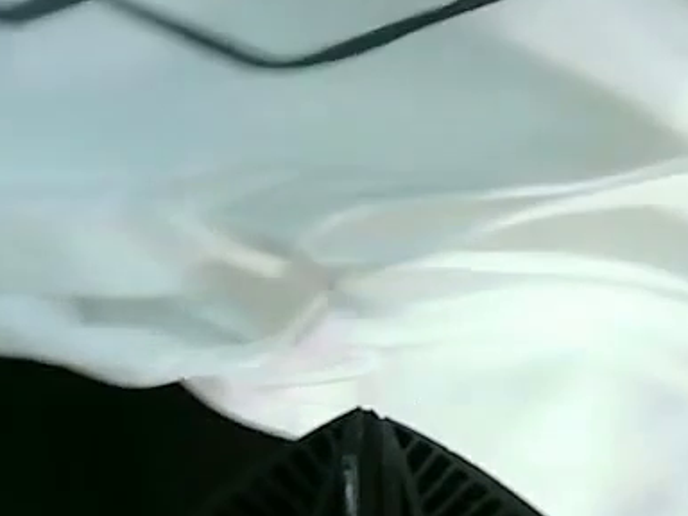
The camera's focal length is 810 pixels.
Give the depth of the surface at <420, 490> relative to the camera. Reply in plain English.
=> 10.9 centimeters from the camera.
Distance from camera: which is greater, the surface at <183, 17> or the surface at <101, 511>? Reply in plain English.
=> The surface at <101, 511>.
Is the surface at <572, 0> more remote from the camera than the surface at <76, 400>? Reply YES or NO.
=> NO
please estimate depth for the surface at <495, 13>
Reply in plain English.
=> Around 15.5 centimeters.
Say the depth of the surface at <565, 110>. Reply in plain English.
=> I'd estimate 15.4 centimeters.
